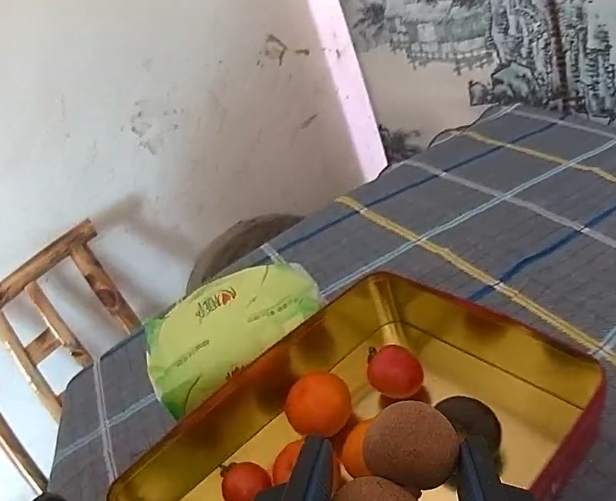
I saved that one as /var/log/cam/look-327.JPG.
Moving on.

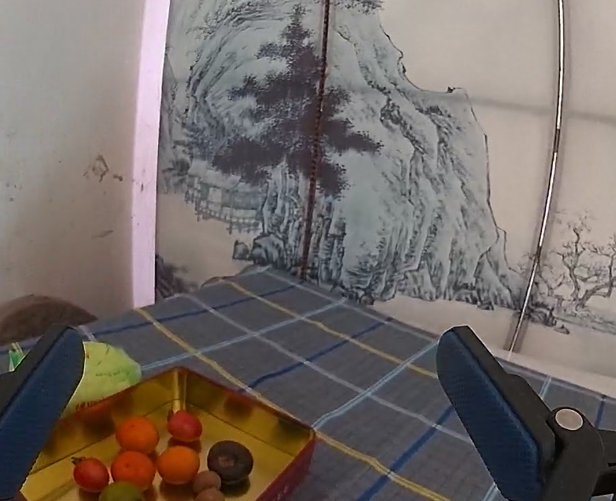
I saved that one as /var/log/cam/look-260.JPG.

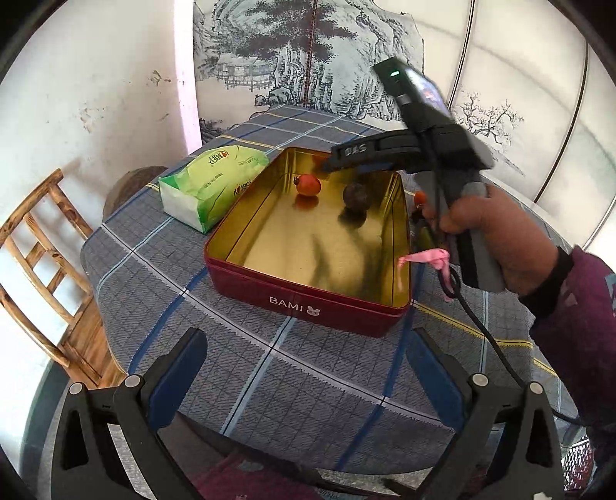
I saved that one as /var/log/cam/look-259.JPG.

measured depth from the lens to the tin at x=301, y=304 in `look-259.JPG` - 19 cm
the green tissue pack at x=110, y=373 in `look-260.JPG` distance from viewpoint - 39 cm
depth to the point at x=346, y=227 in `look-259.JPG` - 29 cm
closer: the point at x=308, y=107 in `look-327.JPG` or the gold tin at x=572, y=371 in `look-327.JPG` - The gold tin at x=572, y=371 in `look-327.JPG`
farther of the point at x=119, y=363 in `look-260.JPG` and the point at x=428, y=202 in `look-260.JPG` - The point at x=428, y=202 in `look-260.JPG`
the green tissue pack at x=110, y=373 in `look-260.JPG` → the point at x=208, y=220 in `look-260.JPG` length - 71 cm
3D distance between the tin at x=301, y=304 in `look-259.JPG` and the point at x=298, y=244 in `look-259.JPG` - 10 cm
